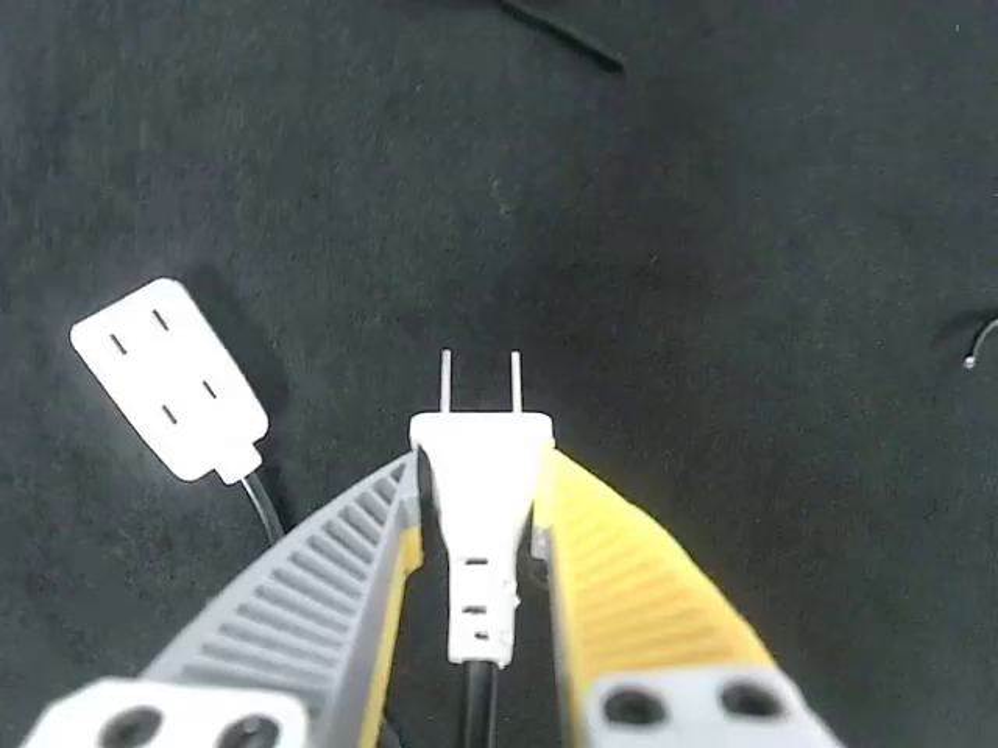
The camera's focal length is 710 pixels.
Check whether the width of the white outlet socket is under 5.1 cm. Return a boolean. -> true
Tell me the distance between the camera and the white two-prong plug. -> Depth: 12.8 cm.
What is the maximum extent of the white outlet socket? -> 5.8 cm or so.
